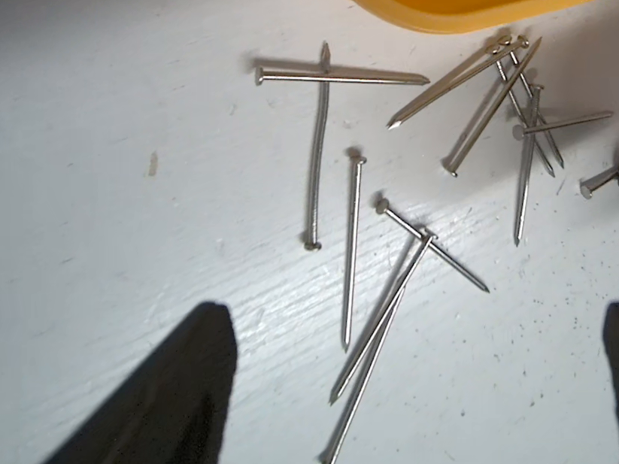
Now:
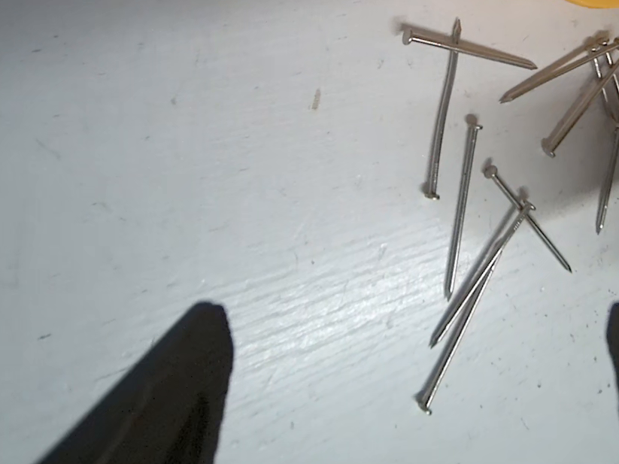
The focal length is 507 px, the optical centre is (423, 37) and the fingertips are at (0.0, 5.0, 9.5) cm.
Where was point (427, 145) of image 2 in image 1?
[302, 190]
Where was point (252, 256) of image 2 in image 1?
[93, 354]
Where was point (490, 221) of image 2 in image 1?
[387, 257]
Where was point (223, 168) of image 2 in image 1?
[38, 264]
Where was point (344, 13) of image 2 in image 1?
[178, 59]
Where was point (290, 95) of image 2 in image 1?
[117, 165]
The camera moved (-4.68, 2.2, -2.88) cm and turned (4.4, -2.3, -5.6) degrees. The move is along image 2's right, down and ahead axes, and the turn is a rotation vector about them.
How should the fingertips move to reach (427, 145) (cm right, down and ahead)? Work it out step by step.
In image 1: (302, 190)
Lens distortion: small
Without the rotation = (302, 190) rotated by (-4.4, 2.3, 5.6) degrees = (304, 220)
Disparity in x = 304 - 427 = -123 px
Pixels from centre = 304 - 423 = -119 px
Depth = (focal length * move right - pixels from centre * move ahead) / disparity = (507 * (-4.68) - (-119) * (-2.88)) / (-123) = (-2372.76 - 342.72) / (-123) = -2715.48 / (-123) = 22.1 cm
Right of the camera ≈ 0.2 cm
Down from the camera ≈ 4.4 cm
From the fingertips = (right, down, depth) - fingertips = (0.2, 4.4, 22.1) - (0.0, 5.0, 9.5) = (0.2, -0.6, 12.6) cm
Would closing now pinch that exact spot? no
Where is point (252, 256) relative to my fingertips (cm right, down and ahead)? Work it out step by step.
In image 1: (93, 354)
Lens distortion: small
Without the rotation = (93, 354) rotated by (-4.4, 2.3, 5.6) degrees = (74, 367)
Disparity in x = 74 - 252 = -178 px
Pixels from centre = 74 - 423 = -349 px
Depth = (focal length * move right - pixels from centre * move ahead) / disparity = (507 * (-4.68) - (-349) * (-2.88)) / (-178) = (-2372.76 - 1005.12) / (-178) = -3377.88 / (-178) = 19.0 cm
Right of the camera ≈ -6.4 cm
Down from the camera ≈ 7.7 cm
From the fingertips = (right, down, depth) - fingertips = (-6.4, 7.7, 19.0) - (0.0, 5.0, 9.5) = (-6.4, 2.7, 9.5) cm
Would closing now pinch that exact spot? no
